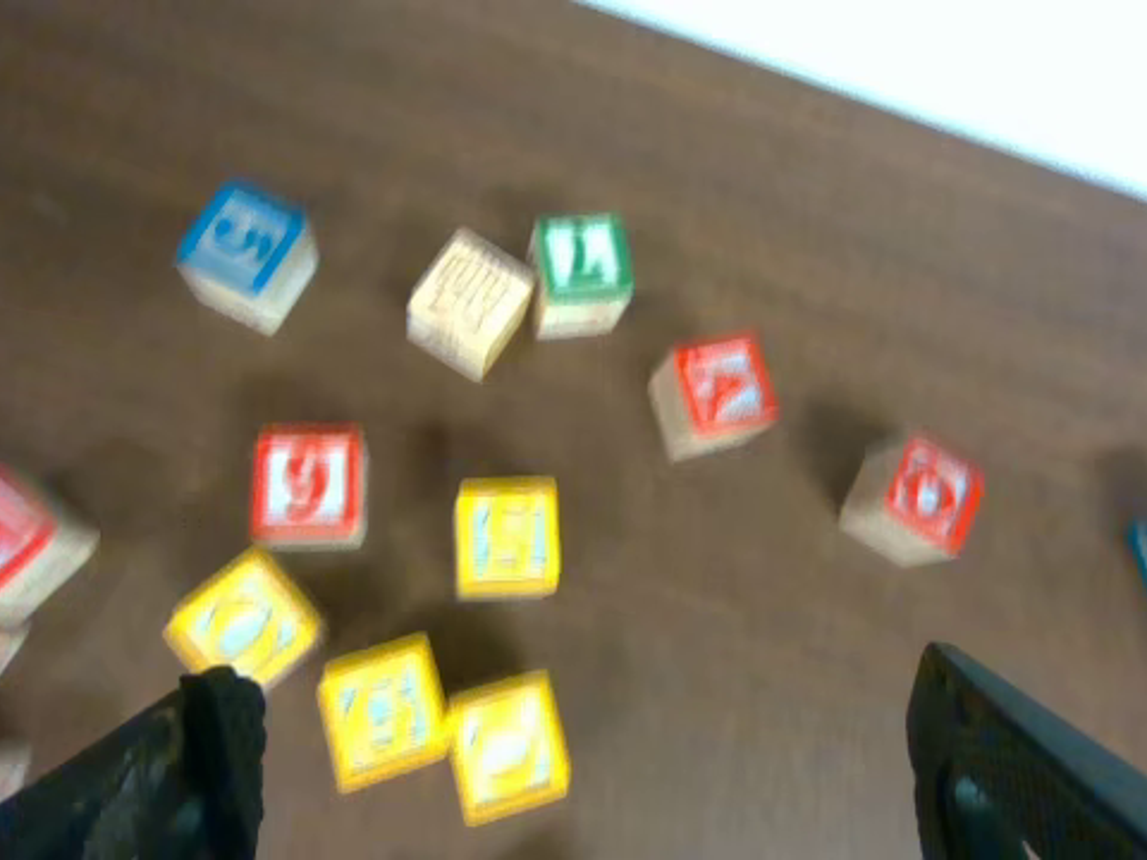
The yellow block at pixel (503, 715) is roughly 3 centimetres across.
